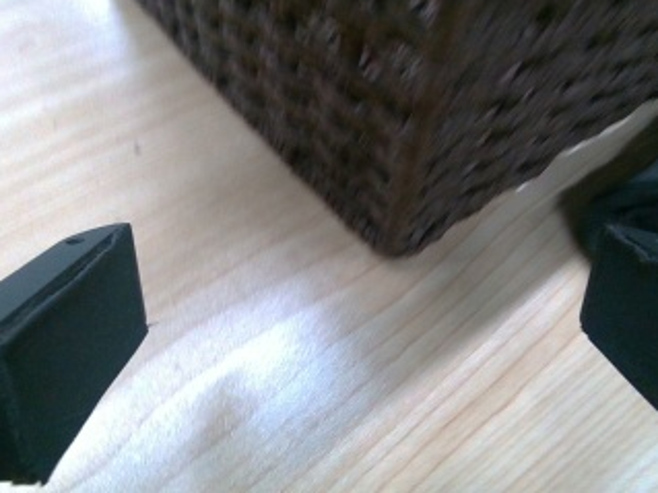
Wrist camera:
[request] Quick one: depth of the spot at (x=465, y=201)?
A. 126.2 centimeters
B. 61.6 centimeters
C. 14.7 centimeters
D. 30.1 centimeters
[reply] C
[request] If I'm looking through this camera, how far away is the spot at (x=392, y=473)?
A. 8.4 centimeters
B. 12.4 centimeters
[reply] B
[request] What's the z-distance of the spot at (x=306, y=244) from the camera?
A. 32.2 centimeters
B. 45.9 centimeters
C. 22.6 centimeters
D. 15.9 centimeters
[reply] D
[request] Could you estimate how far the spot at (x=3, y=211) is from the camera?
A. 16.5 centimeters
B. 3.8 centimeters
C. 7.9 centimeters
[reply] A
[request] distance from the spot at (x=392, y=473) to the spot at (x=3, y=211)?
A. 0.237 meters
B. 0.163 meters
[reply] B
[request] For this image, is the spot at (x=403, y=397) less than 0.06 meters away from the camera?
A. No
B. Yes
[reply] A
